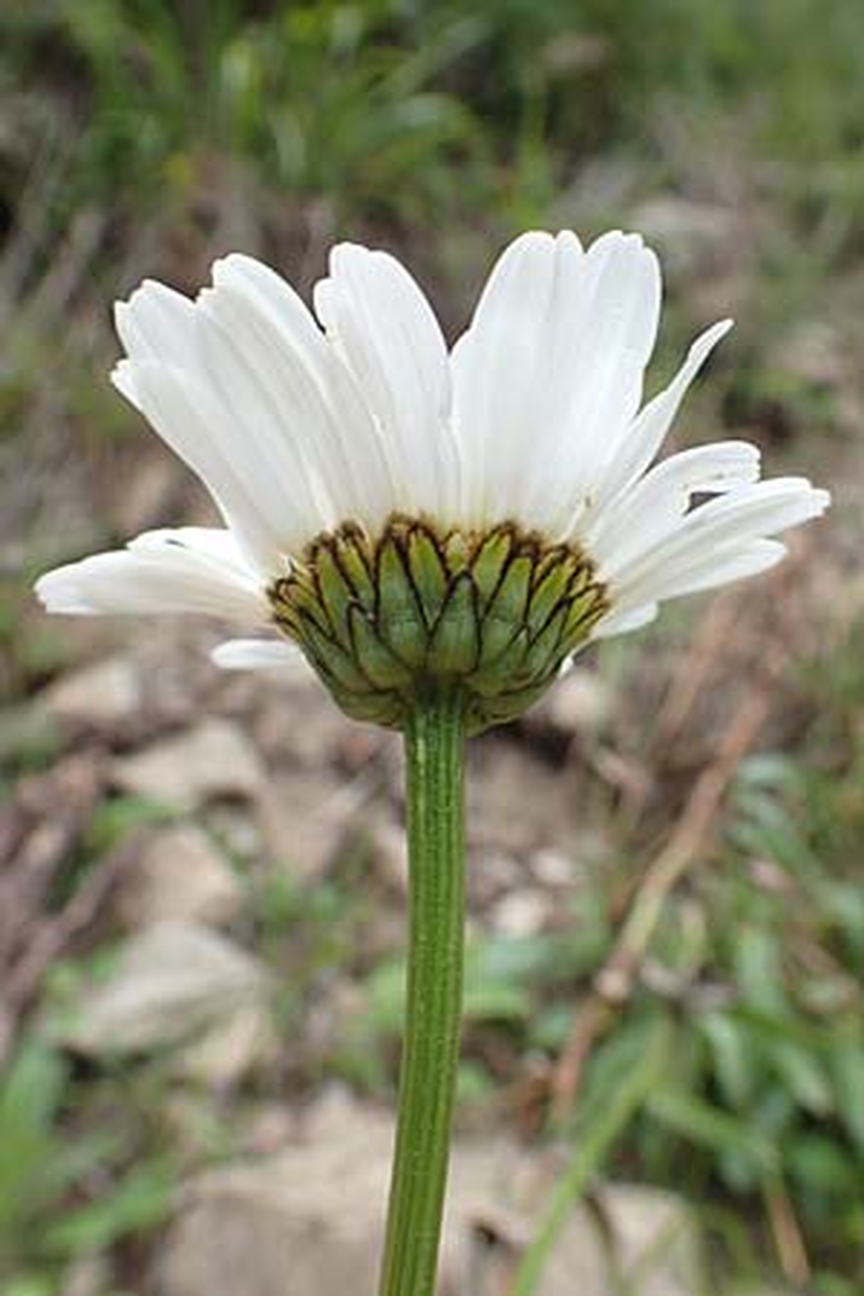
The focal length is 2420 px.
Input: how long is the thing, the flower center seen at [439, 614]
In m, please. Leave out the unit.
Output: 0.019
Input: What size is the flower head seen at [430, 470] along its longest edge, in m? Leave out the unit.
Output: 0.044
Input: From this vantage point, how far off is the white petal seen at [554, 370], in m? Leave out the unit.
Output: 0.135
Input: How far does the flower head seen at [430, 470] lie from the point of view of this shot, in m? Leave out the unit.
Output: 0.134
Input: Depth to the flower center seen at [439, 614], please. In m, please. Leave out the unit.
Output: 0.136
